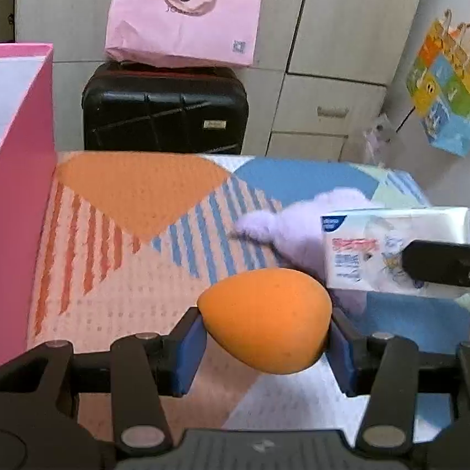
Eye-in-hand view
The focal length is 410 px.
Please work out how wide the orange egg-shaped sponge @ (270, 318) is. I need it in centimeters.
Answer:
It measures about 4.5 cm.
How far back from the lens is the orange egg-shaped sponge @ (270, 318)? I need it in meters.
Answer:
It's 0.137 m away.
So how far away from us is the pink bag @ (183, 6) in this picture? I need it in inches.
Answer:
I'd estimate 29.9 in.
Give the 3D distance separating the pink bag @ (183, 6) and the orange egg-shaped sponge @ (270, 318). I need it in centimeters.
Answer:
My estimate is 80.1 cm.
